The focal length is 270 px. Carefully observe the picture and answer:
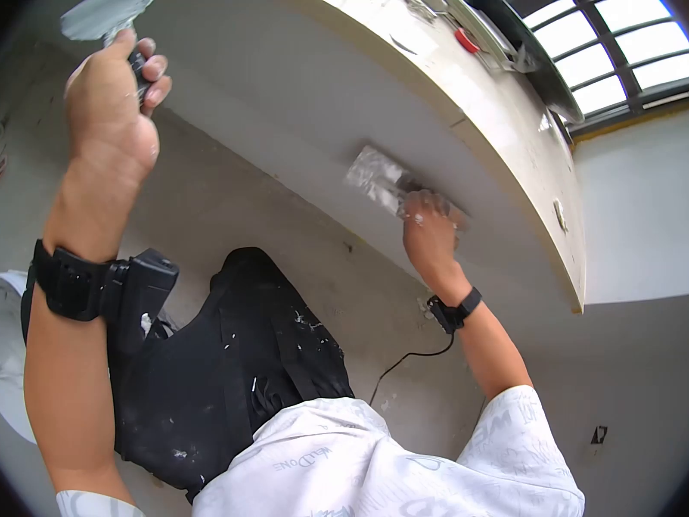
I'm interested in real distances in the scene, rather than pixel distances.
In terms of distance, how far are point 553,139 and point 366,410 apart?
0.85 metres

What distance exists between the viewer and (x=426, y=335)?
91.5 cm

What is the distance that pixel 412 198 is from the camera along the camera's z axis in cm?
39.1

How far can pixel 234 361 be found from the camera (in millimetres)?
335

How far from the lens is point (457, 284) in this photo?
36.1 centimetres

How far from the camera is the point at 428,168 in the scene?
1.241 ft

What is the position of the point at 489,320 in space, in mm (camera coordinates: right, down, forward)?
(210, 91, 337)

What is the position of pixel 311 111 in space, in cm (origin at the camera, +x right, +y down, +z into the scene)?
(-5.9, -26.1, 41.6)

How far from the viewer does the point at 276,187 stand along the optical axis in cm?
67.9

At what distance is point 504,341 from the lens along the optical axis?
0.32 m

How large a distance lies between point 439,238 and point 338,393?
30.3 centimetres

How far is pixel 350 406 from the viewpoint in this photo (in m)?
0.39

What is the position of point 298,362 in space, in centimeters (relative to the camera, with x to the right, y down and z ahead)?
(-7.8, 17.4, 41.4)

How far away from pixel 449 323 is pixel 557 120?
0.93m

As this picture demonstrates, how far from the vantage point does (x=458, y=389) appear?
938 millimetres
